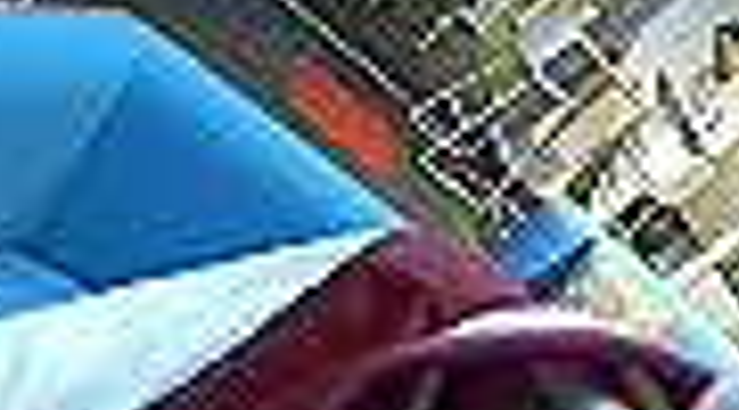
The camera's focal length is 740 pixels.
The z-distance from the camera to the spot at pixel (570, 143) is 3.920 m.
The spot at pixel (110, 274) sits 1.106 m from the camera.
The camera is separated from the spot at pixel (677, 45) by 4.191 m.
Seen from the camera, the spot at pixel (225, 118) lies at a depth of 1.043 m.
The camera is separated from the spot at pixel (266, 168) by 1.054 m.
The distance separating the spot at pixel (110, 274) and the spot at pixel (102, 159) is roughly 0.172 m.
